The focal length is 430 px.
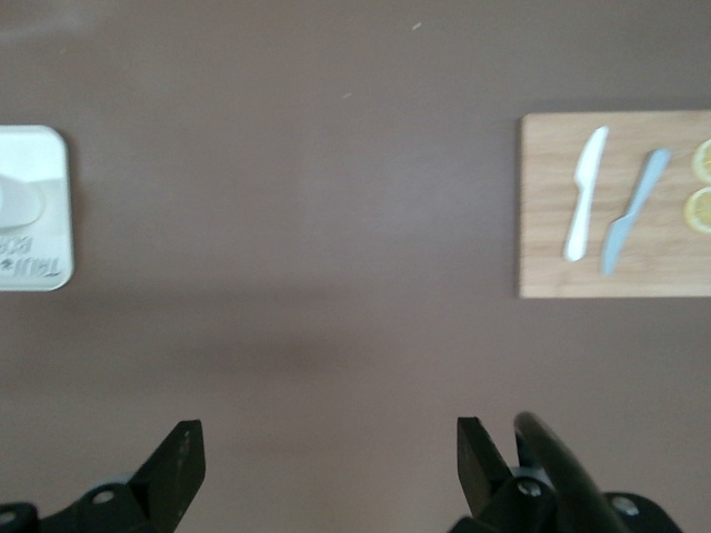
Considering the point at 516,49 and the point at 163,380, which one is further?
the point at 163,380

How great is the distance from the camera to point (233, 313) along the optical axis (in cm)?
58.8

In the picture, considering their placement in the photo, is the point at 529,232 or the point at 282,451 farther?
the point at 282,451

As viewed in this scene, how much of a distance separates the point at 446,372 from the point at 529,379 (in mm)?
114

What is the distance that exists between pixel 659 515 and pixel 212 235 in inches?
22.13

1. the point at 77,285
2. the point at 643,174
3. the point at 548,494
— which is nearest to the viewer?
the point at 548,494

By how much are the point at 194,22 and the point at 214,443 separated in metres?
0.571

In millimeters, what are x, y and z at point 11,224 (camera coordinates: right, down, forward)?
(-472, -59, 580)

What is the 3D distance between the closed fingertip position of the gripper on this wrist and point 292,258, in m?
0.430

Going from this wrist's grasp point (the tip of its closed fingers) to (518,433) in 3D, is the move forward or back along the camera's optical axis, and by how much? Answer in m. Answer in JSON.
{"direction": "back", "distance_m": 0.033}

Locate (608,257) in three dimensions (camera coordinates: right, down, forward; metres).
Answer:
(0.327, -0.015, 0.558)

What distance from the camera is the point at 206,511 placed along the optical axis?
61.1cm

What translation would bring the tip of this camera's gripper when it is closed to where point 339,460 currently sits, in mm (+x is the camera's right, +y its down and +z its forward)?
(-16, 210, 436)

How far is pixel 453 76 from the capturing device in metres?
0.556

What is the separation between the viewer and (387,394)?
1.940 ft

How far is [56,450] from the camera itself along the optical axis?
0.610m

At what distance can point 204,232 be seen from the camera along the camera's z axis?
0.580m

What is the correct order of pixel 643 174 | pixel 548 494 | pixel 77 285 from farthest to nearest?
1. pixel 77 285
2. pixel 643 174
3. pixel 548 494

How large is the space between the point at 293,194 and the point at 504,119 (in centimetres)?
29.4

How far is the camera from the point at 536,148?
54.8cm

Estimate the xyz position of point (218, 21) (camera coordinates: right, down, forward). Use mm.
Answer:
(-183, -323, 557)

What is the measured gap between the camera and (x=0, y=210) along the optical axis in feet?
1.900

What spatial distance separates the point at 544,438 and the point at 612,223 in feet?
1.725

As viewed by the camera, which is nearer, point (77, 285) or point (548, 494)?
point (548, 494)

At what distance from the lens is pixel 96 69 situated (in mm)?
566

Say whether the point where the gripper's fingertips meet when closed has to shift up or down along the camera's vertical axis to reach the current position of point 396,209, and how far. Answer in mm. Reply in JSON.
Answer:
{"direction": "up", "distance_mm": 138}

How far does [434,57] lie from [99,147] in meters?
0.462
